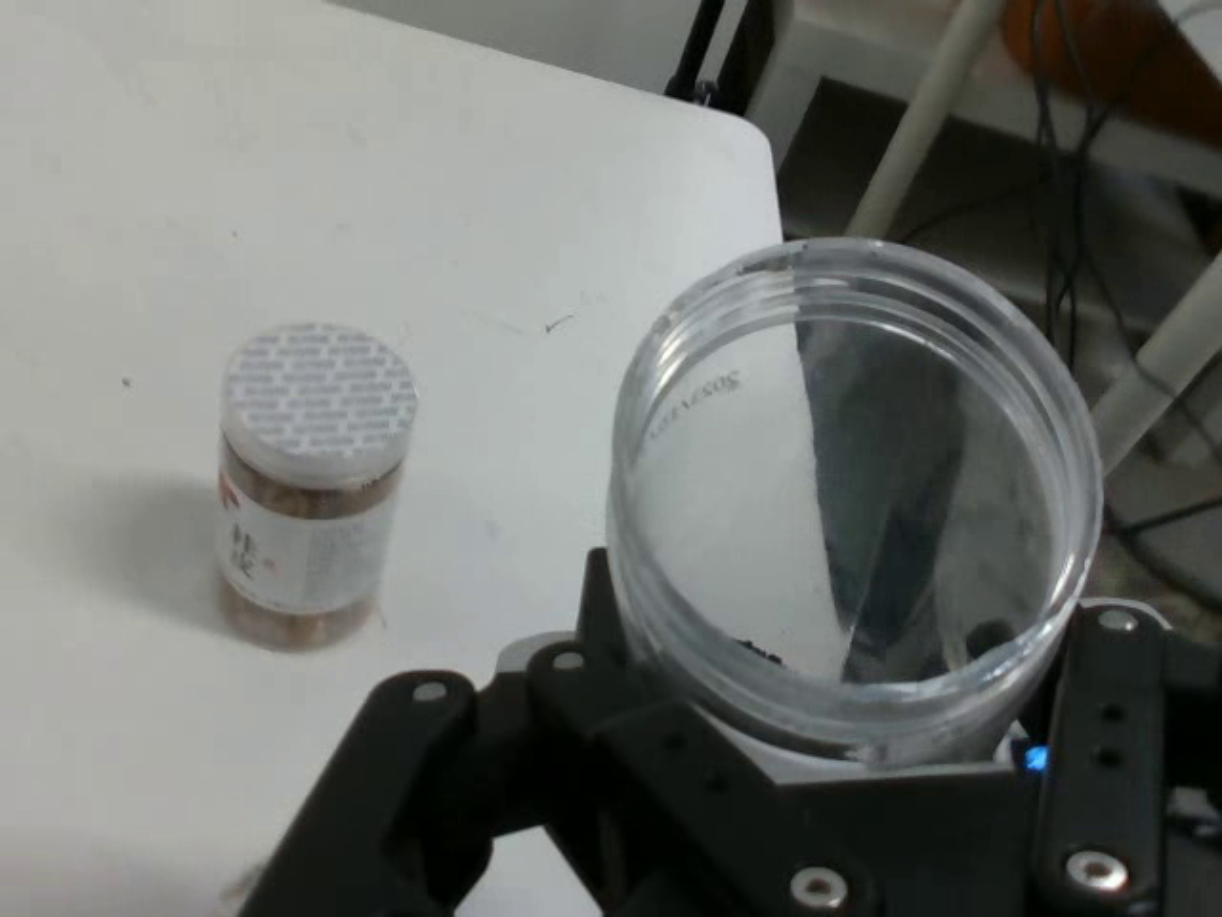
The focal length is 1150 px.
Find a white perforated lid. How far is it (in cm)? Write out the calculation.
Position in the image: (316, 396)
Opposite edges: (222, 406), (415, 406)
Apparent size = 415 - 222 = 193 px
Physical size ≈ 6.2 cm
Depth = focal length * physical size / apparent size = 1150 * 6.2 / 193 = 36.9 cm
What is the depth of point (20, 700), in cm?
41.5
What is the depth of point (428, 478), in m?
0.531
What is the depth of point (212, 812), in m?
0.407
